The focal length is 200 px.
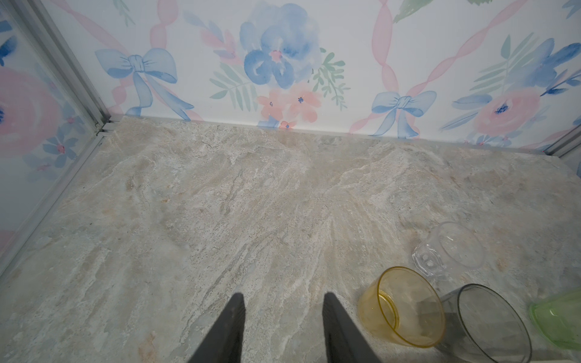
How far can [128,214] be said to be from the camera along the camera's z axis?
12.84 inches

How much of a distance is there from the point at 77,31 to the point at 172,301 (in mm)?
460

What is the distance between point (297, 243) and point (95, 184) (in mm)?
357

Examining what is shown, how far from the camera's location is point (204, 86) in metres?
0.438

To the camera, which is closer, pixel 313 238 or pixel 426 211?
pixel 313 238

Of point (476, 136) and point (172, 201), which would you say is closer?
point (172, 201)

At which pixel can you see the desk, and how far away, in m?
[220,204], 0.355 m

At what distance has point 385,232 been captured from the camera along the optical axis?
0.361m

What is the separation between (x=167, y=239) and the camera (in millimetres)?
311

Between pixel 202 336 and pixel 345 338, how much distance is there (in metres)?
0.253

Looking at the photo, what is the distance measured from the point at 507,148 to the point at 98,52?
101.1cm

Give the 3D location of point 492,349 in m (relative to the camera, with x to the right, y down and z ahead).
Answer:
(0.247, 0.183, 0.243)

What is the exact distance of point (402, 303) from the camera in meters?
0.287

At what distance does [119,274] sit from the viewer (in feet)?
0.906

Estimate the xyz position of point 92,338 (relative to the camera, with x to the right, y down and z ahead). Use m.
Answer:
(-0.224, 0.166, 0.235)

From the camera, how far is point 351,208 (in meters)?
0.382

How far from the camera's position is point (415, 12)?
35.4 cm

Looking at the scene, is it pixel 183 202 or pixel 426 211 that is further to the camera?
pixel 426 211
